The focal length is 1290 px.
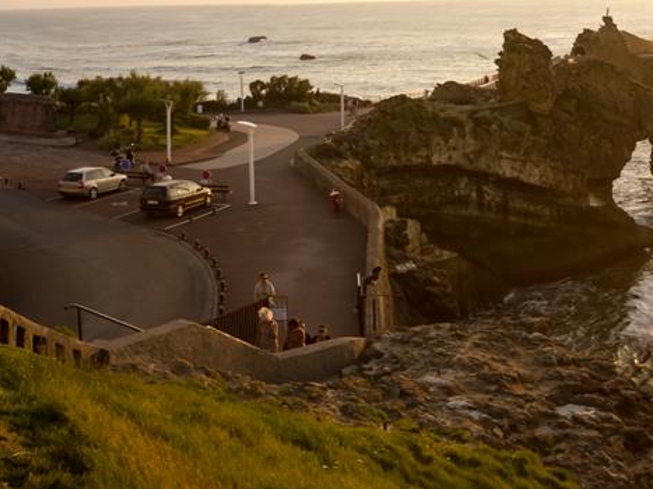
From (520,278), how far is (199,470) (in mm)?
28217

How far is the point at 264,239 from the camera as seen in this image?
1500 inches

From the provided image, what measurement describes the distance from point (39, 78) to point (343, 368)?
56.8m

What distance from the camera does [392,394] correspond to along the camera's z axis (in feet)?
75.5

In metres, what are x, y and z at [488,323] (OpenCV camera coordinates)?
(4.10, 2.03, 33.24)

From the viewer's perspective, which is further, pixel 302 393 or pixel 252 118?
pixel 252 118

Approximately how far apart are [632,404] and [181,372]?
9665mm

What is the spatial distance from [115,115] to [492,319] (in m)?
33.2

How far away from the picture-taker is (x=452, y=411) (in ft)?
74.2

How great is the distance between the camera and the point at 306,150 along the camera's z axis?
5266cm

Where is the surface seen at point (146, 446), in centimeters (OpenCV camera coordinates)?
(-158, 190, 1335)

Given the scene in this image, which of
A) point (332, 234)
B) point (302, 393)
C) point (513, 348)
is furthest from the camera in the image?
point (332, 234)

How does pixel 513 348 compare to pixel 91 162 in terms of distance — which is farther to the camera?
pixel 91 162

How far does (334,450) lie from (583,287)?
23.4 meters

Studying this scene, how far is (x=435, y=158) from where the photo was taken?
141 feet

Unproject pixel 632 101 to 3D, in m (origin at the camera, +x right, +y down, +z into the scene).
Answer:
(11.49, -5.46, 48.42)

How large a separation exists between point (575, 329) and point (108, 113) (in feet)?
117

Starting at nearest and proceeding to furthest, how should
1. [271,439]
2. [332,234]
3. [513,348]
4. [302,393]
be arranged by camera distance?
1. [271,439]
2. [302,393]
3. [513,348]
4. [332,234]

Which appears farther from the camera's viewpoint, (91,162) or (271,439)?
(91,162)

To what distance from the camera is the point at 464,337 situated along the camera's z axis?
28842mm

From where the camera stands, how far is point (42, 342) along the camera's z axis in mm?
19769

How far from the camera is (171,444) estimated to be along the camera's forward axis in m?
14.1

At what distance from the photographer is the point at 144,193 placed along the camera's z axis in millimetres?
42528
